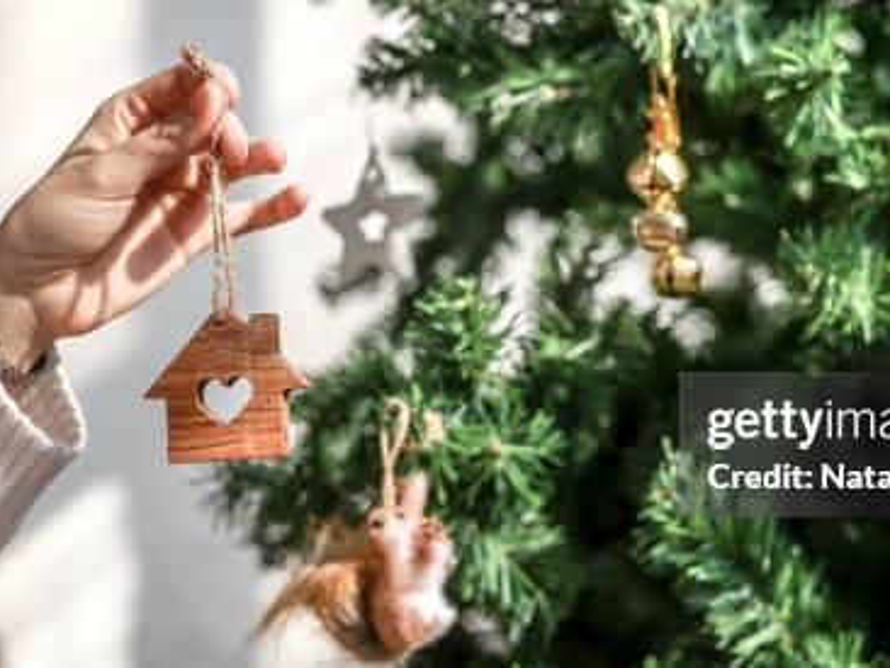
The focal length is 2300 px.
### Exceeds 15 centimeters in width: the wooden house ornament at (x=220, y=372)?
no

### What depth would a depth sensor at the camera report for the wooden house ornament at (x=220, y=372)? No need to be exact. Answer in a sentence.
Relative to the camera, the wooden house ornament at (x=220, y=372) sits at a depth of 89 centimeters.

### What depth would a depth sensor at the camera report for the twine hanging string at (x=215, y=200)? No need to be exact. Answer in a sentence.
The distance from the camera to the twine hanging string at (x=215, y=200) is 89 centimeters.

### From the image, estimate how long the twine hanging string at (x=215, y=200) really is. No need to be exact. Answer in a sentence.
In real life, the twine hanging string at (x=215, y=200) is about 11 centimeters long.

